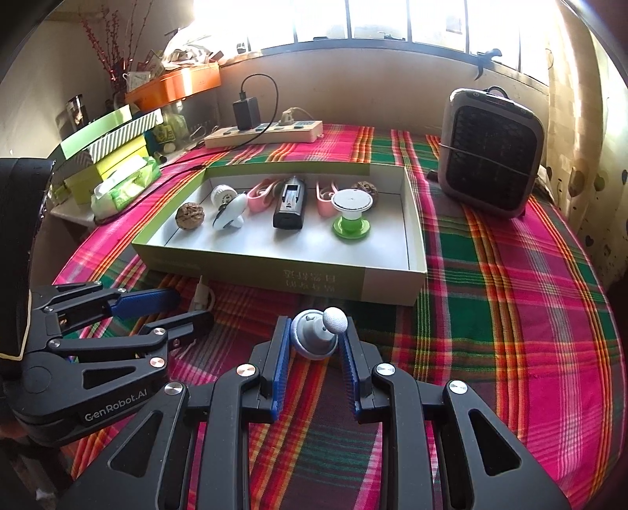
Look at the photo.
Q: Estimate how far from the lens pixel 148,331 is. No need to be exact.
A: Approx. 11 cm
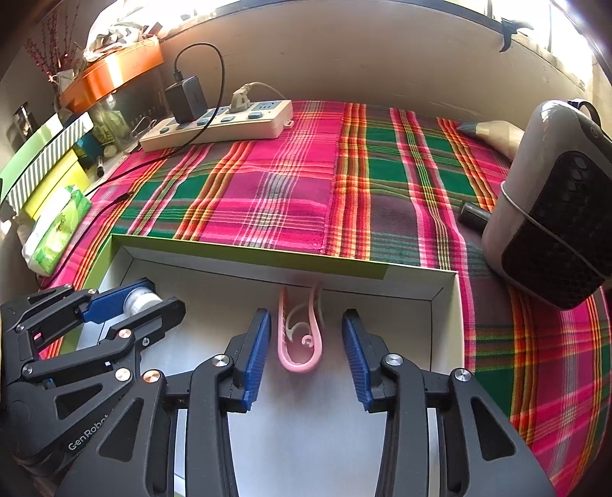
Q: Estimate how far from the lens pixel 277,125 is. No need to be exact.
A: Approx. 25 cm
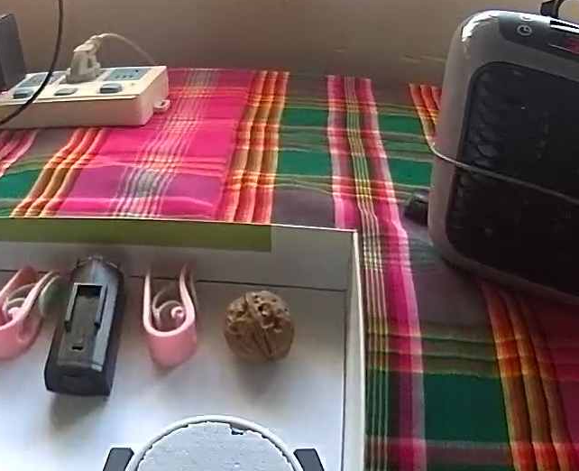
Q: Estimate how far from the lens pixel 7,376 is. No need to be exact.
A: Approx. 21 cm
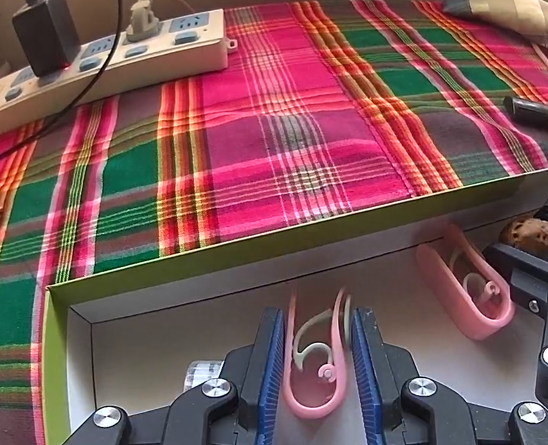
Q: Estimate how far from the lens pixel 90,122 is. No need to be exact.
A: Approx. 24 cm
